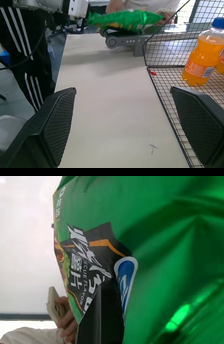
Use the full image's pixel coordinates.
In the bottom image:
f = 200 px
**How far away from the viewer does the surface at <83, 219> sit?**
Around 10.0 centimetres.

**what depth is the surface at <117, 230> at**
7.5 centimetres, roughly.

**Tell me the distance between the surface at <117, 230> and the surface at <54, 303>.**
It comes to 40.8 centimetres.

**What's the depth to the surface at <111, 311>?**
Roughly 6.9 centimetres from the viewpoint.

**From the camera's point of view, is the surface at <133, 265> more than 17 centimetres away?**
No.

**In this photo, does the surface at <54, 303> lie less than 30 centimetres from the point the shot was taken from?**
No.

